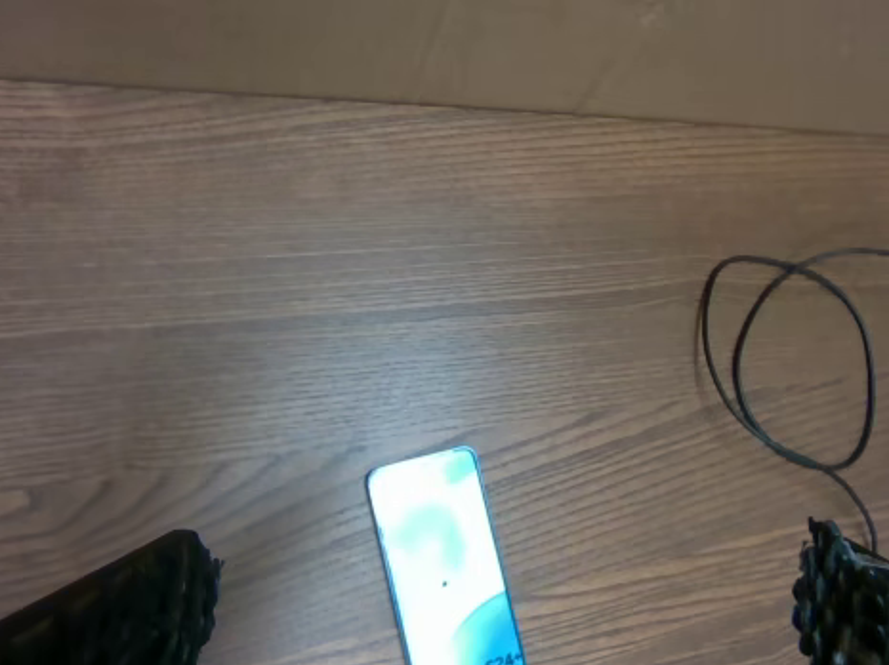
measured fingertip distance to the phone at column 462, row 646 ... 34.9 centimetres
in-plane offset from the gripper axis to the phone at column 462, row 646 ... left by 3.3 centimetres and down by 28.2 centimetres
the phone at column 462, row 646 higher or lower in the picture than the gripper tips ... lower
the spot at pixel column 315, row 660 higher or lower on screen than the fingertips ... lower
